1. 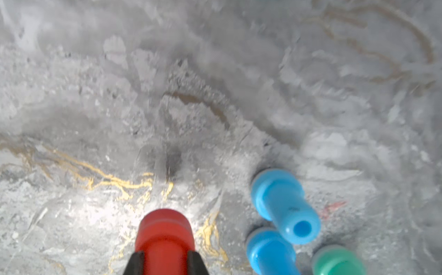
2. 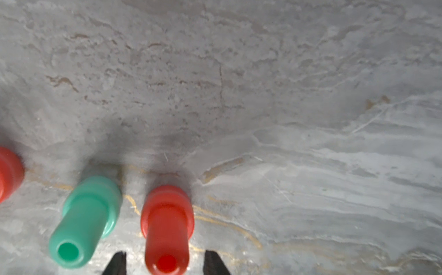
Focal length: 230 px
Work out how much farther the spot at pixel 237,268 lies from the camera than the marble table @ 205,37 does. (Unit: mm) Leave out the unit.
30
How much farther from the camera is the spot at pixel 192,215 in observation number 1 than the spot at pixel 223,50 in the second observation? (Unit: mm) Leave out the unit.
31
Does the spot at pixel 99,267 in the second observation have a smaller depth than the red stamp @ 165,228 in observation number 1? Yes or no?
no
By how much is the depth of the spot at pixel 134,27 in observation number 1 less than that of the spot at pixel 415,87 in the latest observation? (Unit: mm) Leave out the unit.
25
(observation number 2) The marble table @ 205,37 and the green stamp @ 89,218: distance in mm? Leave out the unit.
90
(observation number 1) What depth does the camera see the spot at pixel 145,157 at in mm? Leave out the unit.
130
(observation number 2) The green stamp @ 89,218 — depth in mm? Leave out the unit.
87
